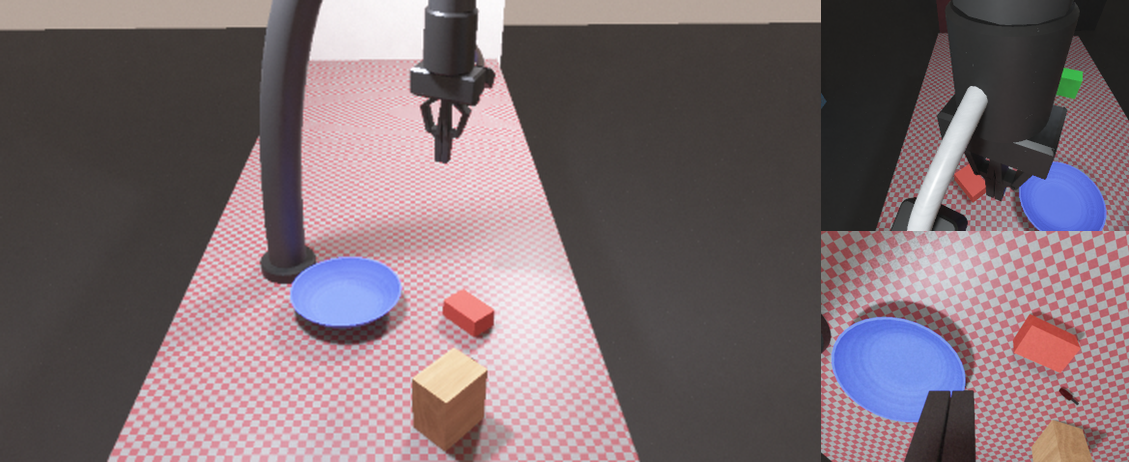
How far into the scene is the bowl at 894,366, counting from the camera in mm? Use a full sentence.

Seen from the camera, the bowl at 894,366 lies at a depth of 370 millimeters.

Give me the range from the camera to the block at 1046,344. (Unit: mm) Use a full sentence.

Measured from the camera, the block at 1046,344 is 304 millimeters away.

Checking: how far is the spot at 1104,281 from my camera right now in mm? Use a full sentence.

The spot at 1104,281 lies at roughly 289 millimeters from the camera.

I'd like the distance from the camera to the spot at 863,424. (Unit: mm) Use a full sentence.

From where the picture was taken, the spot at 863,424 is about 444 millimeters away.

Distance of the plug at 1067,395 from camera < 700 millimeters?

yes

